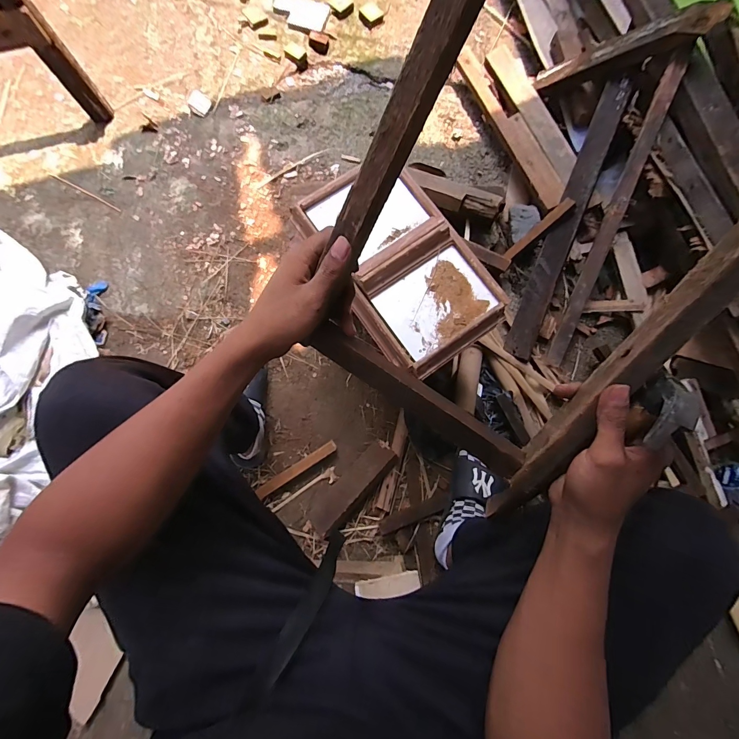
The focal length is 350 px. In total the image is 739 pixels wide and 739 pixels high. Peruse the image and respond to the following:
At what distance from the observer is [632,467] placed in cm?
28.2

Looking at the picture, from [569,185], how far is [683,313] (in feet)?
2.375

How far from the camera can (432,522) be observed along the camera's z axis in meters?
0.795

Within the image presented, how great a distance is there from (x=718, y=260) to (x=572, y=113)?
958mm

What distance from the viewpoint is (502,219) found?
956mm

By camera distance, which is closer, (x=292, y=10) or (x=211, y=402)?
(x=211, y=402)

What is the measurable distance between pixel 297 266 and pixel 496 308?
0.384 meters

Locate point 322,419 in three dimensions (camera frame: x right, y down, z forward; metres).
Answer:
(-0.115, 0.122, 0.861)

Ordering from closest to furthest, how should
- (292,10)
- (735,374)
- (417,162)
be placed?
1. (735,374)
2. (417,162)
3. (292,10)

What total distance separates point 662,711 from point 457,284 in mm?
1042

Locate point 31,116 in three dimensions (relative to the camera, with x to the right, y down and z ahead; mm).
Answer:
(-1011, -756, 1049)

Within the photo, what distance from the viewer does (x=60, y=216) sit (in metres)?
0.958

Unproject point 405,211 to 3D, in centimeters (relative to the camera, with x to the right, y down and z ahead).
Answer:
(6.4, -27.6, 61.4)

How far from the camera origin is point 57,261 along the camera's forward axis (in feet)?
3.025

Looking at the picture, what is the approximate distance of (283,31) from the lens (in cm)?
109.2

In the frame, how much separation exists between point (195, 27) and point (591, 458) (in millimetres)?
1581

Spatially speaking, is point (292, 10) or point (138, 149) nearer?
point (138, 149)

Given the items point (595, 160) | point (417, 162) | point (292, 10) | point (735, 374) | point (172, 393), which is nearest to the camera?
point (172, 393)

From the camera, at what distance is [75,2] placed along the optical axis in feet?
3.736

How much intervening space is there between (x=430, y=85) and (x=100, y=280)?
1.011 meters

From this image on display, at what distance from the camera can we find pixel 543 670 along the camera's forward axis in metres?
0.298

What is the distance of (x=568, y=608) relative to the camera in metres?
0.300

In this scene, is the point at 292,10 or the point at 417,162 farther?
the point at 292,10
